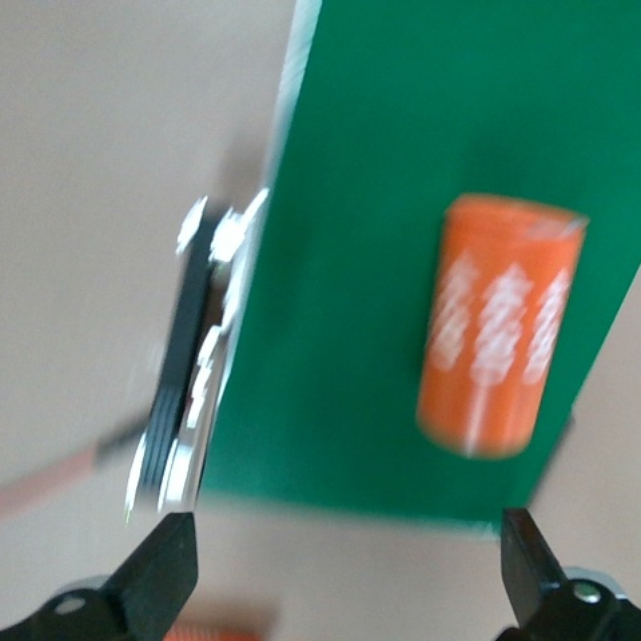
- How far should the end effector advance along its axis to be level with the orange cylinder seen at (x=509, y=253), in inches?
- 0.6 in.
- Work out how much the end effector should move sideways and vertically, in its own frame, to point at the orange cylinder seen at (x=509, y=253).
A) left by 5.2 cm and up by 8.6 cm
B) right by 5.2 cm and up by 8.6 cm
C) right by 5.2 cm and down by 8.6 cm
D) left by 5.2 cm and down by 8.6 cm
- B) right by 5.2 cm and up by 8.6 cm
